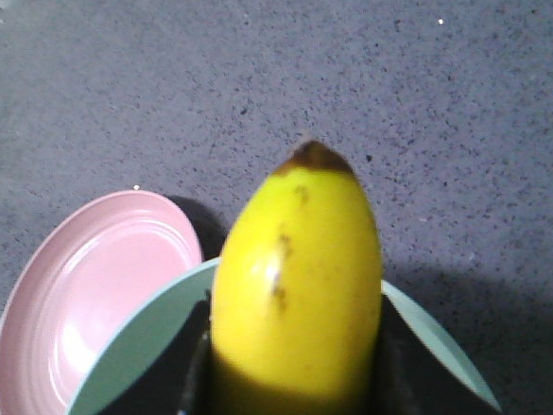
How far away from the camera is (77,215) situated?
0.398 meters

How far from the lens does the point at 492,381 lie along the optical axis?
0.751ft

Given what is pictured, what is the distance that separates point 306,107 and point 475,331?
7.99 inches

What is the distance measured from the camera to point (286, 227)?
0.084 m

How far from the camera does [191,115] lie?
424mm

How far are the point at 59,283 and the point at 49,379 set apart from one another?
8.1 cm

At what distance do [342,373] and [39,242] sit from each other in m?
0.438

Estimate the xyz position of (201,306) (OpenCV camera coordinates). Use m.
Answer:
(-0.016, 0.022, 0.102)

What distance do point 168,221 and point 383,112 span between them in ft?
0.590

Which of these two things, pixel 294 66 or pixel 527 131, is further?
pixel 294 66

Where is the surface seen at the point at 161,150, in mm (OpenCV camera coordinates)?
(-105, -52, 421)

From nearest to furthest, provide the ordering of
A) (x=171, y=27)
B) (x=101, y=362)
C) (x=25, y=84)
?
(x=101, y=362)
(x=171, y=27)
(x=25, y=84)

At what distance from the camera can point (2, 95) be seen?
25.06 inches

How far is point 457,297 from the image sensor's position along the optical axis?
25.3 centimetres

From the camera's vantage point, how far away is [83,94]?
20.98 inches

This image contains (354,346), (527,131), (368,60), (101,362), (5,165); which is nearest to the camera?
(354,346)

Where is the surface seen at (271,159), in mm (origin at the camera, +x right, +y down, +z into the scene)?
(-4, -37, 355)

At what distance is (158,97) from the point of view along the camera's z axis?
0.460 meters

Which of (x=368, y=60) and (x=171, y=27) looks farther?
(x=171, y=27)

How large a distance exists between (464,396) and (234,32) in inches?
17.01

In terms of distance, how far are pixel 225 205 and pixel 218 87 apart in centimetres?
12.8

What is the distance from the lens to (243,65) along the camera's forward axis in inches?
16.57

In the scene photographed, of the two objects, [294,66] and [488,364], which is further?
[294,66]
